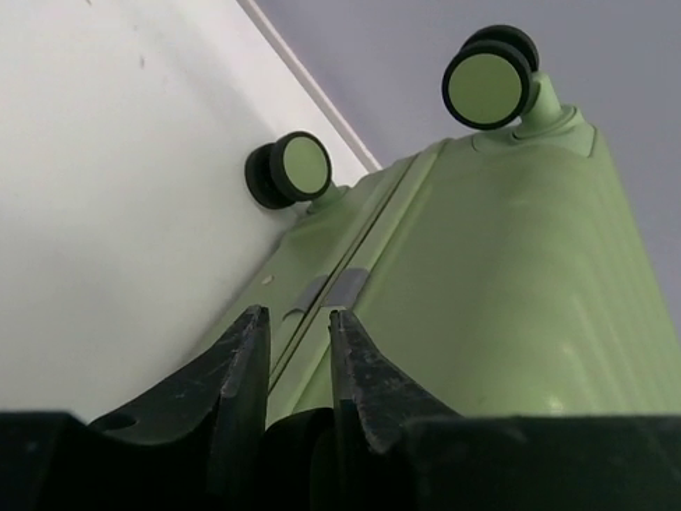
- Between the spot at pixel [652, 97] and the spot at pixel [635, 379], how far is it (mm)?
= 334
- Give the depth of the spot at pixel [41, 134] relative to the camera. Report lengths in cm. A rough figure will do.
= 32
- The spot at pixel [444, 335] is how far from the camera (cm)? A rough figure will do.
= 22
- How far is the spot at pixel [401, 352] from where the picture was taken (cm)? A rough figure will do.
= 22
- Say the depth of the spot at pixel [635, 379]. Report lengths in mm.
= 260
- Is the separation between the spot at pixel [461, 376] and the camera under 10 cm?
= no
